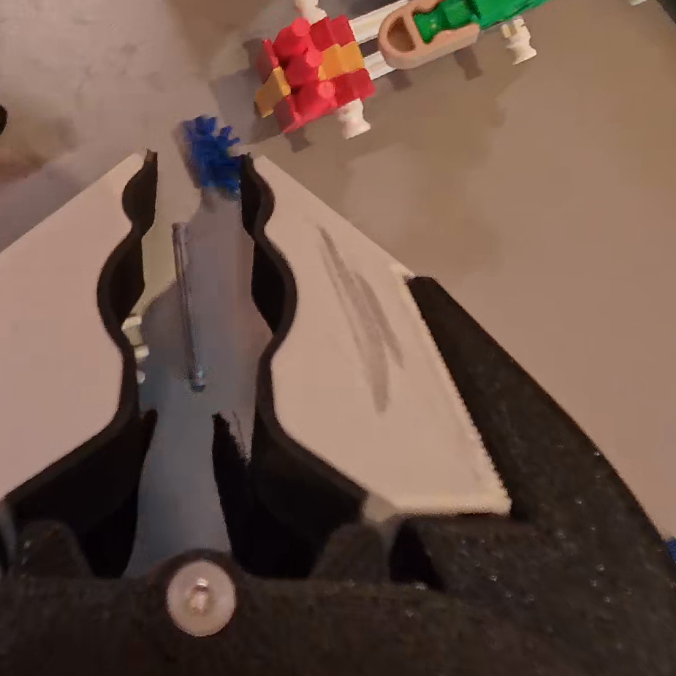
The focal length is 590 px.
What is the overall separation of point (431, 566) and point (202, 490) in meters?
0.097

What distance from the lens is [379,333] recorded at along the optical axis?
89 mm

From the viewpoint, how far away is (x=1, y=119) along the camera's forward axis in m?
0.123

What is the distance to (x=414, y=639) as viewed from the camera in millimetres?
57

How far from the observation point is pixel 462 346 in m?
0.090

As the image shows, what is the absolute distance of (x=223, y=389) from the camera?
0.153 m

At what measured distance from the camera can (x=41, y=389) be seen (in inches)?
2.81

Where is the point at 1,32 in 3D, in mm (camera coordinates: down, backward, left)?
(-78, -126, 87)

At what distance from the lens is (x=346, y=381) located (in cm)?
8.2

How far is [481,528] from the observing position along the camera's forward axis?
71 millimetres

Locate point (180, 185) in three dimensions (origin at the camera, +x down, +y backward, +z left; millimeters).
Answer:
(-40, -146, 42)

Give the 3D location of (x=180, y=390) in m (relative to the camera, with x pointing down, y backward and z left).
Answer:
(0.013, -0.149, 0.041)

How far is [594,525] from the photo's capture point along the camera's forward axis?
2.91 inches
